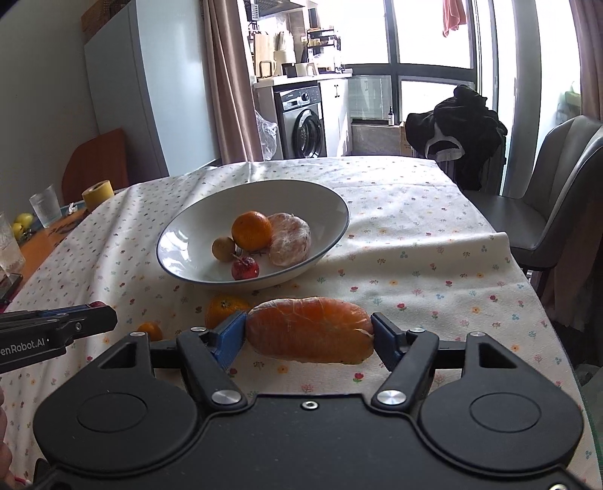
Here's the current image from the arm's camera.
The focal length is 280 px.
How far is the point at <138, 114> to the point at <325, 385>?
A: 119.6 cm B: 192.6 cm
A
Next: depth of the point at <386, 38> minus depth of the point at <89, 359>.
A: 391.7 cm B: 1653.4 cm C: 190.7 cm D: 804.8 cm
C
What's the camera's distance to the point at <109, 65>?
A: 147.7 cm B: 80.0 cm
B
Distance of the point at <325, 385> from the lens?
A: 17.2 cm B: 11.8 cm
A
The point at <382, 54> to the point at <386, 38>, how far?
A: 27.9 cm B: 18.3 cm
B
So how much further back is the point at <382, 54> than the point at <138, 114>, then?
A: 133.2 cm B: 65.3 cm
A
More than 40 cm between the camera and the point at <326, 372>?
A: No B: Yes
A
